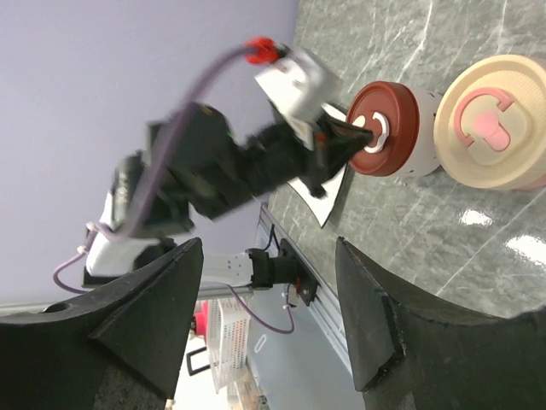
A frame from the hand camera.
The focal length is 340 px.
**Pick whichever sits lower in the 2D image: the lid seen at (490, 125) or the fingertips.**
The fingertips.

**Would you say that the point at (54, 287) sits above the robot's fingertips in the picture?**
No.

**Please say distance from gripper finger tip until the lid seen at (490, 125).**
25.3cm.

